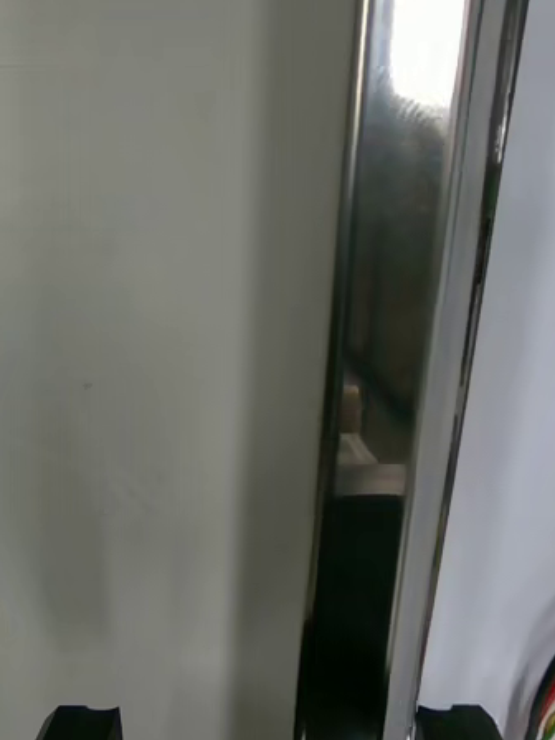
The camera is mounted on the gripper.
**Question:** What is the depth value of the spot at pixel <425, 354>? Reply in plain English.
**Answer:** Depth: 2.8 in.

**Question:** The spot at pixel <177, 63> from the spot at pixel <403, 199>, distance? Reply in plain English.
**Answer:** roughly 1.7 in

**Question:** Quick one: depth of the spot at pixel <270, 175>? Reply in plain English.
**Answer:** About 3.7 in.

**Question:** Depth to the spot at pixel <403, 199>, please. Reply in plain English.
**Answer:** It's about 2.6 in away.

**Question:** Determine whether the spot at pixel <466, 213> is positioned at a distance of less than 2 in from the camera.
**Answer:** No

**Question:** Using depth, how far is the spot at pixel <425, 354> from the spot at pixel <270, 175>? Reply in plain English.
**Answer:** 1.6 in or so.

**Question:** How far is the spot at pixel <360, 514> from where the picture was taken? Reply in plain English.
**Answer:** It's about 2.9 in away.

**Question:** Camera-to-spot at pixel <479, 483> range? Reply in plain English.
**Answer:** Roughly 4.2 in.

